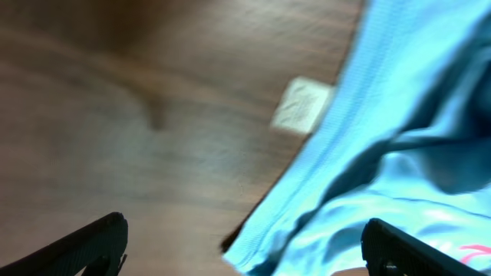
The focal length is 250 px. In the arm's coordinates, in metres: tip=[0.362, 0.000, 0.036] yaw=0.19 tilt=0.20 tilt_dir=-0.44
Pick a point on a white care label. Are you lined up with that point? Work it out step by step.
White care label: pixel (309, 94)
Going straight down, the gripper lands at: (230, 154)
Offset right in the picture ≈ 0.039 m
Offset up in the picture ≈ 0.032 m
Picture right, in the arm's axes = (cos(yaw), sin(yaw)) = (cos(0.19), sin(0.19)) = (0.982, 0.189)
Picture up, in the arm's axes = (-sin(yaw), cos(yaw)) = (-0.189, 0.982)
Move = offset right × picture right + offset up × picture up = 0.039 × (0.982, 0.189) + 0.032 × (-0.189, 0.982) = (0.032, 0.039) m
Target = tip + move = (0.362, 0.000) + (0.032, 0.039) = (0.394, 0.039) m
Distance to move = √(0.032² + 0.039²) = 0.050 m
Lined up (within 0.02 m)? 0.050 ≥ 0.02, so no
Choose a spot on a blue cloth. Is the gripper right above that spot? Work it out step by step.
Blue cloth: pixel (391, 164)
Going straight down, the gripper lands at: (230, 154)
Offset right in the picture ≈ 0.087 m
Offset up in the picture ≈ -0.004 m
Picture right, in the arm's axes = (cos(yaw), sin(yaw)) = (cos(0.19), sin(0.19)) = (0.982, 0.189)
Picture up, in the arm's axes = (-sin(yaw), cos(yaw)) = (-0.189, 0.982)
Move = offset right × picture right + offset up × picture up = 0.087 × (0.982, 0.189) + (-0.004) × (-0.189, 0.982) = (0.086, 0.013) m
Target = tip + move = (0.362, 0.000) + (0.086, 0.013) = (0.448, 0.013) m
Distance to move = √(0.086² + 0.013²) = 0.087 m
Lined up (within 0.02 m)? 0.087 ≥ 0.02, so no
